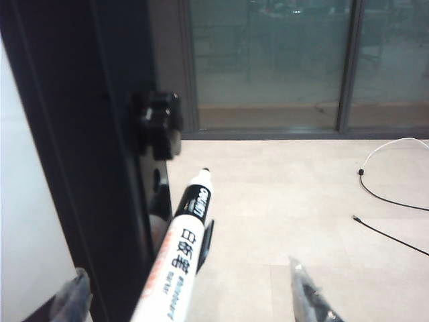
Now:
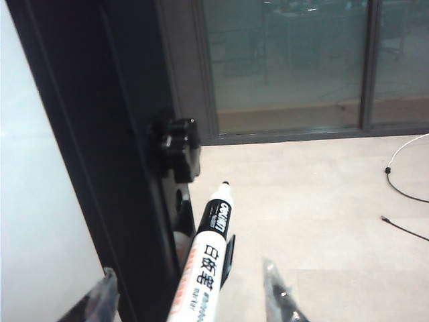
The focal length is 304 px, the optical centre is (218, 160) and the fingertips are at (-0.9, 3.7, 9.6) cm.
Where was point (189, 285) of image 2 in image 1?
[163, 268]
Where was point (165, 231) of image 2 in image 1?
[140, 213]
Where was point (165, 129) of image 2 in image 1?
[145, 101]
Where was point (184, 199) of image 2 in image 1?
[161, 182]
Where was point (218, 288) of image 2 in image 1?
[194, 272]
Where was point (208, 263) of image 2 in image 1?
[184, 247]
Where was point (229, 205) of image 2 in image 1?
[209, 191]
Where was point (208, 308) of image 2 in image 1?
[182, 293]
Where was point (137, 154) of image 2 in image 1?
[114, 125]
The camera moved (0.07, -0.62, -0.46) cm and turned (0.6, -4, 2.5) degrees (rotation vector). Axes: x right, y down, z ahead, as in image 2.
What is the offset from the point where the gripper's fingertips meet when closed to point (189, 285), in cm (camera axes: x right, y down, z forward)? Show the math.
Same point in image 1: (163, 268)
Lens distortion: small
Corrected for the turn = (163, 268) rotated by (-0.6, 4, -2.5) degrees = (189, 272)
Disparity in y = 272 − 285 = -13 px
Pixels from centre = 272 − 160 = 112 px
Depth = (focal length × move down − pixels from centre × move ahead) / disparity = (304 × (-0.62) − 112 × (-0.46)) / (-13) = (-188.48 − (-51.52)) / (-13) = -136.96 / (-13) = 10.5 cm
Right of the camera = (x − centre x) × depth / focal length = (189 − 218) × 10.5 / 304 = -1.0 cm
Down from the camera = (y − centre y) × depth / focal length = (285 − 160) × 10.5 / 304 = 4.3 cm
From the fingertips = (right, down, depth) − fingertips = (-1.0, 4.3, 10.5) − (-0.9, 3.7, 9.6) = (-0.1, 0.6, 0.9) cm
Between the fingers? yes
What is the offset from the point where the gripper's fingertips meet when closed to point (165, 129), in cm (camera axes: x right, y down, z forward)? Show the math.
Same point in image 1: (145, 101)
Lens distortion: small
Corrected for the turn = (145, 101) rotated by (-0.6, 4, -2.5) degrees = (165, 108)
Disparity in y = 108 − 129 = -21 px
Pixels from centre = 108 − 160 = -52 px
Depth = (focal length × move down − pixels from centre × move ahead) / disparity = (304 × (-0.62) − (-52) × (-0.46)) / (-21) = (-188.48 − 23.92) / (-21) = -212.4 / (-21) = 10.1 cm
Right of the camera = (x − centre x) × depth / focal length = (165 − 218) × 10.1 / 304 = -1.8 cm
Down from the camera = (y − centre y) × depth / focal length = (129 − 160) × 10.1 / 304 = -1.0 cm
From the fingertips = (right, down, depth) − fingertips = (-1.8, -1.0, 10.1) − (-0.9, 3.7, 9.6) = (-0.9, -4.7, 0.5) cm
Between the fingers? no
